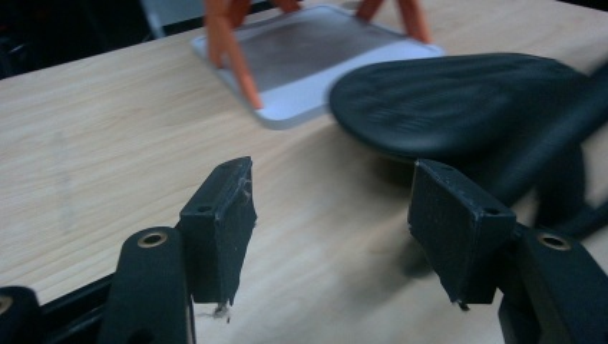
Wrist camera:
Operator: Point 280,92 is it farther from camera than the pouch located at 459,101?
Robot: yes
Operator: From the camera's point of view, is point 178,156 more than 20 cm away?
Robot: yes
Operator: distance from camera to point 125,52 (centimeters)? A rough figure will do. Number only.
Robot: 46
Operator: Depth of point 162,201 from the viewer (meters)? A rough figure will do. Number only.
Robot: 0.24
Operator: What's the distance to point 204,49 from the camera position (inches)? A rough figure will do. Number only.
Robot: 17
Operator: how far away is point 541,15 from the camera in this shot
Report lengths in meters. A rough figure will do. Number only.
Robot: 0.47
